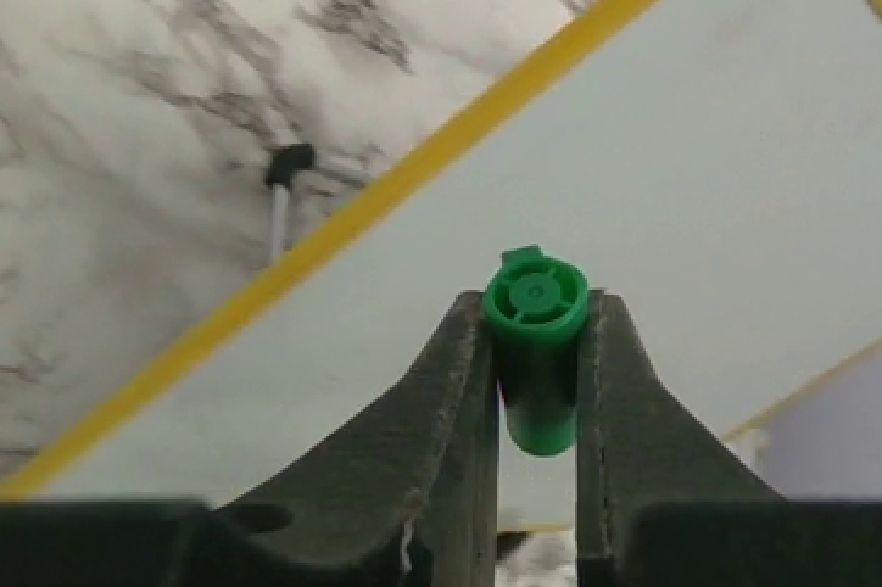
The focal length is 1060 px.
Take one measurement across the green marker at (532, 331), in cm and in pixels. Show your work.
True size ≈ 2.8 cm
Edge pixels: (521, 449), (541, 253)
Size in pixels = √((541 − 521)² + (449 − 253)²) = 197 px
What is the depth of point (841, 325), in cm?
44.9
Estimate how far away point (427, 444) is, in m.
0.09
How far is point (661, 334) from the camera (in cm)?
36.4
